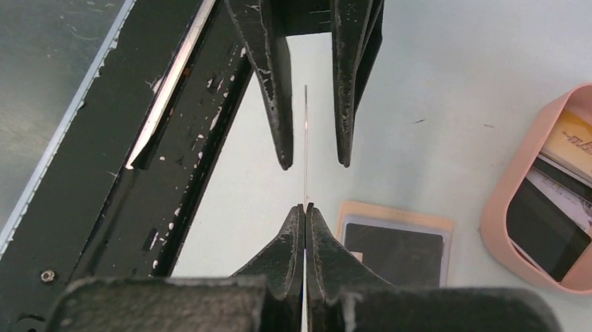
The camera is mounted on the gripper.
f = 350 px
Q1. Determine if the striped card located at 562,193 is positioned left of the end effector. Reply YES or NO.
A1. NO.

Q2. Which would be closer to the fingertips, the peach-orange oval tray located at 500,193 or the thin white card located at 306,144?
A2. Looks like the thin white card.

Q3. Camera view: the tan card holder located at 438,221 left or right of the gripper?
A3. Right!

Q4. Relative to the hand, does the yellow-orange card located at 586,148 fall on the left or right?
A4. From what I can see, right.

Q5. Along the viewing direction, how far away is the black card located at 394,254? Answer in centimeters.
A5. Roughly 29.1 cm.

Q6. Relative to the hand, does the black card located at 394,254 fall on the left or right?
A6. My answer: right.

